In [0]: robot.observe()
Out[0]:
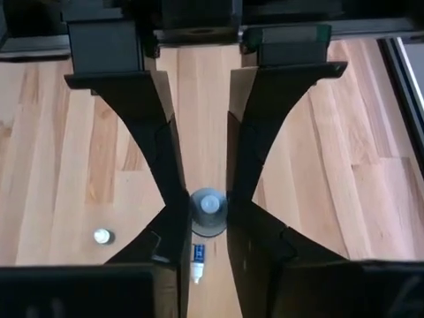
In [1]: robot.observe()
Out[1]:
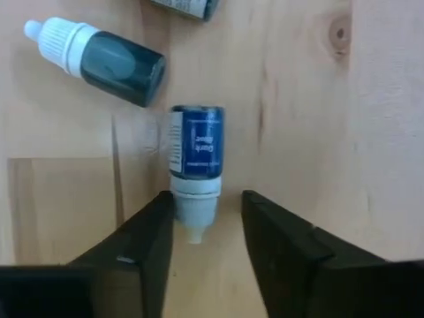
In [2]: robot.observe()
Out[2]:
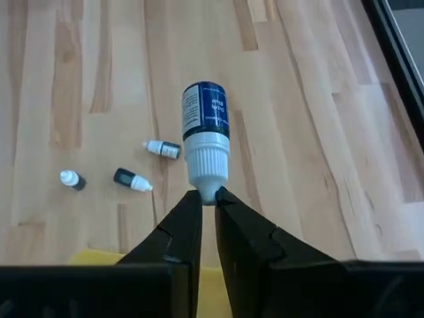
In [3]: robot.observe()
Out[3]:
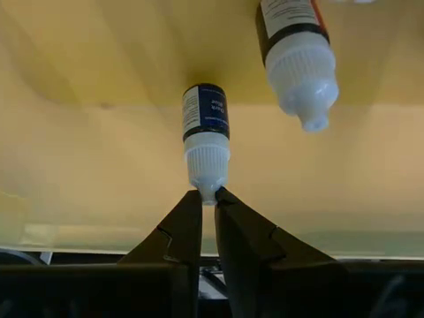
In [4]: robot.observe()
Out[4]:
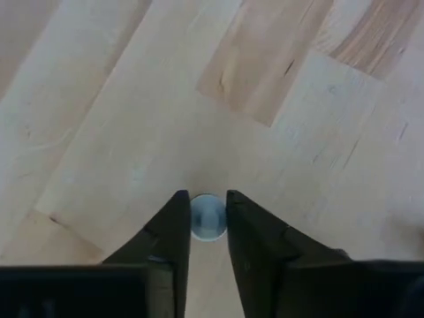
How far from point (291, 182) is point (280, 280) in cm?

8 cm.

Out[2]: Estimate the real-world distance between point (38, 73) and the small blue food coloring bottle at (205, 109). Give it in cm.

39 cm.

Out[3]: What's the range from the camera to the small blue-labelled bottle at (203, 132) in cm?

10 cm.

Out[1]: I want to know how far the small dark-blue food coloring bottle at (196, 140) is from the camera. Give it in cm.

9 cm.

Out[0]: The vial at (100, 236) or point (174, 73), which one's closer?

The vial at (100, 236).

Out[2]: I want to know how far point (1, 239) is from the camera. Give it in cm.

32 cm.

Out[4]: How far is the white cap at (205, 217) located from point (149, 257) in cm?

5 cm.

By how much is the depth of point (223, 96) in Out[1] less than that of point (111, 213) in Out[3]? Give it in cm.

12 cm.

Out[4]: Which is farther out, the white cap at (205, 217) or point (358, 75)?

Point (358, 75).

